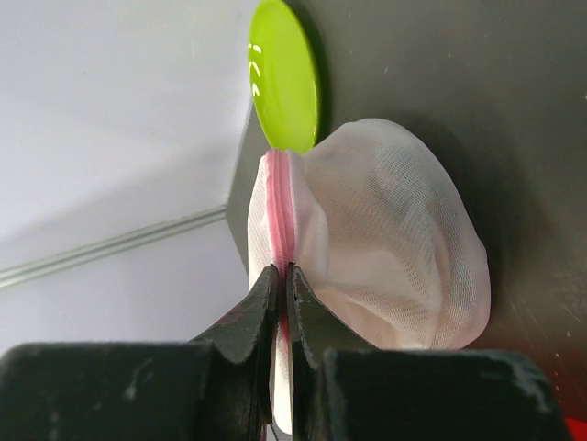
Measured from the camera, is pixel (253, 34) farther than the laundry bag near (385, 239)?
Yes

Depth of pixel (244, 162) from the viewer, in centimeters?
About 60 cm

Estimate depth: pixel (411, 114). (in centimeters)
About 22 cm

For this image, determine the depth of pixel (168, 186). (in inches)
About 28 in

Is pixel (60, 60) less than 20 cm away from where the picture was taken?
No

